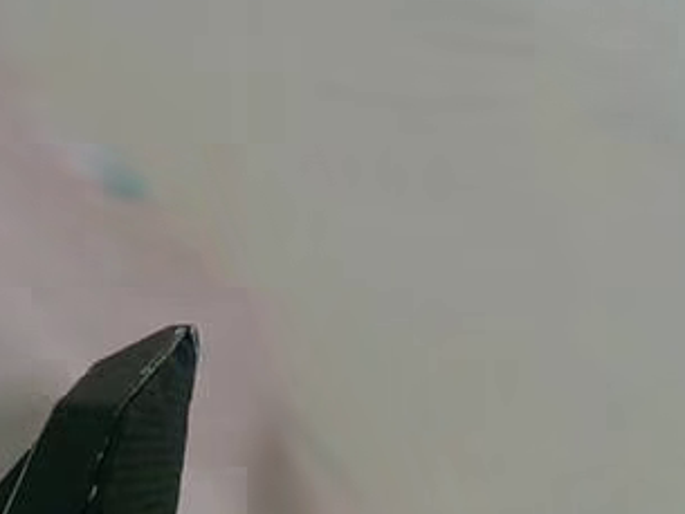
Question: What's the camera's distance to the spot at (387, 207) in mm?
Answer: Approx. 373mm

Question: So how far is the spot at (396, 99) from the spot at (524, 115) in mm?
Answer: Approx. 58mm

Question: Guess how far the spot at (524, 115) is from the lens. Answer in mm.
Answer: Approx. 399mm

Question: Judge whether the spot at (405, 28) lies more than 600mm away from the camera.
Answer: No

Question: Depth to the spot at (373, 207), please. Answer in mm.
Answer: Approx. 372mm

